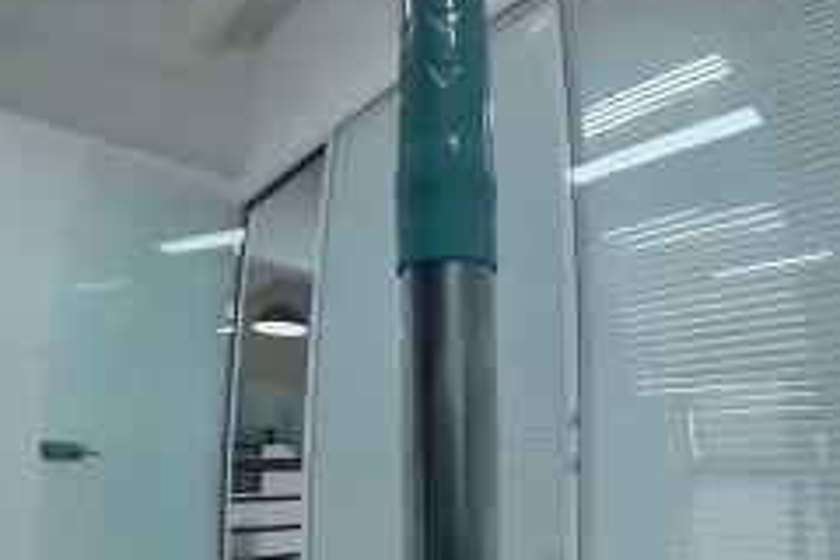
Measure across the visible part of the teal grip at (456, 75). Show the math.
Physical size: about 2.0 cm
Edge pixels: (400, 75), (488, 75)
Size in pixels = 488 - 400 = 88 px
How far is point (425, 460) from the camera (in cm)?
9.9
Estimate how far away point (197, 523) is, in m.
2.168
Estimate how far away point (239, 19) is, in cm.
252.6
